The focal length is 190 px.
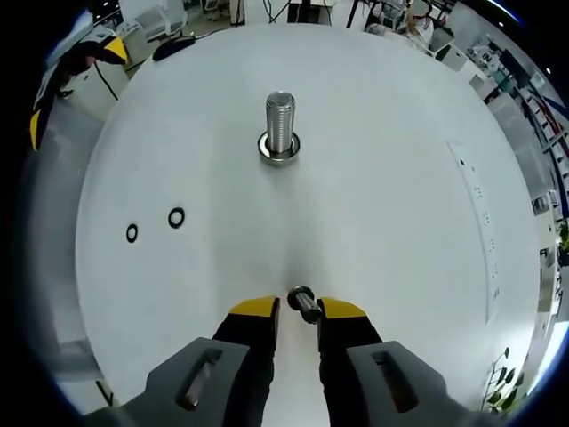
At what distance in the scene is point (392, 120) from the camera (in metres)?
0.191

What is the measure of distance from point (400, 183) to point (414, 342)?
16.1 centimetres

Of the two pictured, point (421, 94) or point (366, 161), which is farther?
point (421, 94)

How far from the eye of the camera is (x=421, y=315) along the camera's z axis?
0.429 ft

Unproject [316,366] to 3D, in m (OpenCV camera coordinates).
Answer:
(0.020, 0.121, 0.117)

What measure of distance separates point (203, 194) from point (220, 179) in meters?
0.021

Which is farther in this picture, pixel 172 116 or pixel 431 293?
pixel 172 116

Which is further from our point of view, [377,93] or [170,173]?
[377,93]

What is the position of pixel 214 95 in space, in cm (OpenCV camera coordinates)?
(-9.6, -15.2, 18.6)

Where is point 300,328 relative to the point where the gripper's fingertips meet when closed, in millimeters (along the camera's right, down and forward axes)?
(3, 24, 1)

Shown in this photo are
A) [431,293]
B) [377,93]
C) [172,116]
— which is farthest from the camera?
[377,93]

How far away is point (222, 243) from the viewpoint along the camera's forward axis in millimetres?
141

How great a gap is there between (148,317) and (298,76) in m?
0.327

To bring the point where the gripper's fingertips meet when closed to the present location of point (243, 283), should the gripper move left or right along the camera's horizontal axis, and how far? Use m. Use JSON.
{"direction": "left", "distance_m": 0.041}

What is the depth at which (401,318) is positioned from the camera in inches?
5.13

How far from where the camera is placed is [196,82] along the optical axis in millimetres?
196

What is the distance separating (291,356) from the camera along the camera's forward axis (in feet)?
0.391

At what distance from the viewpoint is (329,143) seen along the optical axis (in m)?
0.172

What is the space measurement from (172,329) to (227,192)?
0.432ft

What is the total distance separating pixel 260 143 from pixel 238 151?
2.7cm

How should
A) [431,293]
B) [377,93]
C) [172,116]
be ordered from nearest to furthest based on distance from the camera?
[431,293] < [172,116] < [377,93]

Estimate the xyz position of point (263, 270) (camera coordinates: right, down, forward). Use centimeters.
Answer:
(-2.1, 4.1, 13.7)

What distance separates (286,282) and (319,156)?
114 mm

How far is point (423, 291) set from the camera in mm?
137

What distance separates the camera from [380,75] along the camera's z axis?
226mm

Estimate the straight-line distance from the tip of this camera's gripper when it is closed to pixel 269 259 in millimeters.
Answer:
39

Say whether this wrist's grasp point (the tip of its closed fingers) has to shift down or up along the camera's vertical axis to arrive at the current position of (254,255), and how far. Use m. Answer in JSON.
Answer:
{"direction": "up", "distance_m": 0.032}
